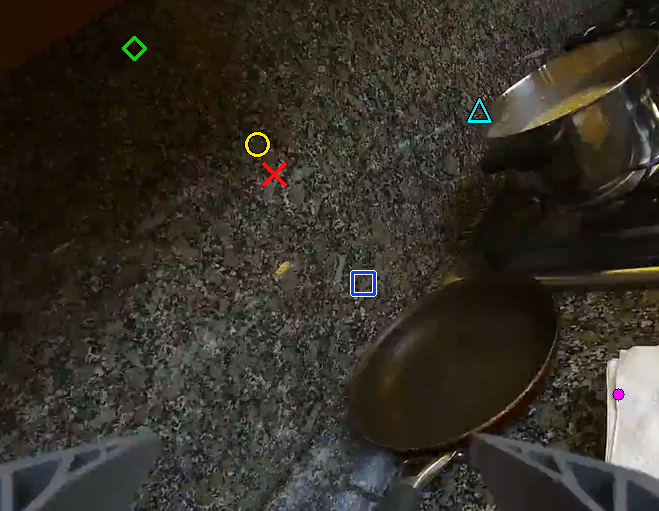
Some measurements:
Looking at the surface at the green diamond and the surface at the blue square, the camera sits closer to the surface at the green diamond.
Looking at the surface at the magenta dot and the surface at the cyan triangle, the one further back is the surface at the cyan triangle.
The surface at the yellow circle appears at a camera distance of 20.4 in.
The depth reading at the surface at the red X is 20.7 in.
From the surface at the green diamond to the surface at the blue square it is 13.7 in.
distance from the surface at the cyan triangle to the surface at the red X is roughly 15.0 in
